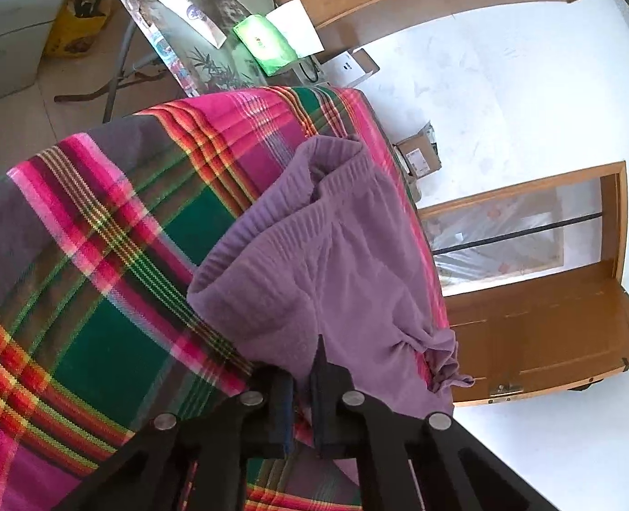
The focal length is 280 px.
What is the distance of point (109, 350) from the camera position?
0.078 meters

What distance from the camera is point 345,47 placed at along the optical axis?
42.00 inches

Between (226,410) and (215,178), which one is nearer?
(226,410)

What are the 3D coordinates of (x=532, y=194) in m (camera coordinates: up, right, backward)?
(0.417, 1.435, -1.398)

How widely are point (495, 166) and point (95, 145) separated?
63.03 inches

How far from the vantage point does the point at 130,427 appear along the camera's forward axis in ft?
0.243

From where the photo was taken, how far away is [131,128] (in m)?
0.101

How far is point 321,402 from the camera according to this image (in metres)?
0.077

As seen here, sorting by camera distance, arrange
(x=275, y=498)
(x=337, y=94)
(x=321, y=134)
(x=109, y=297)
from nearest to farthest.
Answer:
(x=109, y=297) → (x=275, y=498) → (x=321, y=134) → (x=337, y=94)

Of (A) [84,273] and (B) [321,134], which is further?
(B) [321,134]

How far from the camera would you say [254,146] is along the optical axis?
174 millimetres

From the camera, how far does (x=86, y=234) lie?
79mm

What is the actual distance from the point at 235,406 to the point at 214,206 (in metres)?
0.101

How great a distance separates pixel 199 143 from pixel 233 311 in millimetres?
94

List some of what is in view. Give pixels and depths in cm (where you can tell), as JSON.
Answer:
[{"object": "plaid blanket", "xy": [91, 277], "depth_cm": 7.9}, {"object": "purple shorts", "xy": [332, 277]}]

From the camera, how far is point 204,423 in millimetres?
64

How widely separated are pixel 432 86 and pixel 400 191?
3.416 ft

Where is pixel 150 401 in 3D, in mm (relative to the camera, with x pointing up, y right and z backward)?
(-57, -65, -85)
